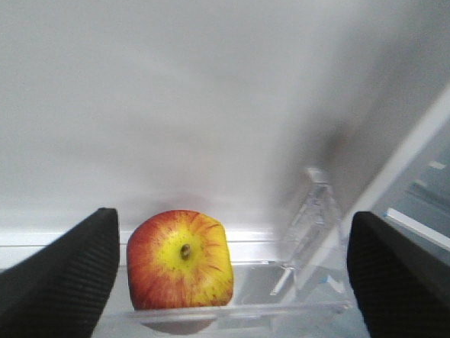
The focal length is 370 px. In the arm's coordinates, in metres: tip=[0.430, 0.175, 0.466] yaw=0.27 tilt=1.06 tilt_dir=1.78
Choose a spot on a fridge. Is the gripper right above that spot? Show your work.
Fridge: at (278, 104)
Going straight down, the gripper lands at: (208, 325)
Offset right in the image ~ 0.030 m
Offset up in the image ~ 0.104 m
Image right, in the arm's axes = (cos(yaw), sin(yaw)) = (cos(0.27), sin(0.27)) = (0.964, 0.267)
Image up, in the arm's axes = (-sin(yaw), cos(yaw)) = (-0.267, 0.964)
Move = offset right * image right + offset up * image up = 0.030 * (0.964, 0.267) + 0.104 * (-0.267, 0.964) = (0.001, 0.108) m
New position = tip + move = (0.430, 0.175) + (0.001, 0.108) = (0.431, 0.283) m
Length of the move = sqrt(0.001**2 + 0.108**2) = 0.108 m
Lined up (within 0.02 m)? 0.108 >= 0.02, so no
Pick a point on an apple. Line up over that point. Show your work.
Apple: at (178, 253)
Going straight down, the gripper lands at: (208, 325)
Offset right in the image ~ -0.020 m
Offset up in the image ~ 0.035 m
Image right, in the arm's axes = (cos(yaw), sin(yaw)) = (cos(0.27), sin(0.27)) = (0.964, 0.267)
Image up, in the arm's axes = (-sin(yaw), cos(yaw)) = (-0.267, 0.964)
Move = offset right * image right + offset up * image up = -0.020 * (0.964, 0.267) + 0.035 * (-0.267, 0.964) = (-0.029, 0.028) m
New position = tip + move = (0.430, 0.175) + (-0.029, 0.028) = (0.401, 0.203) m
Length of the move = sqrt((-0.029)**2 + 0.028**2) = 0.040 m
Already lined up (within 0.02 m)? 0.040 >= 0.02, so no
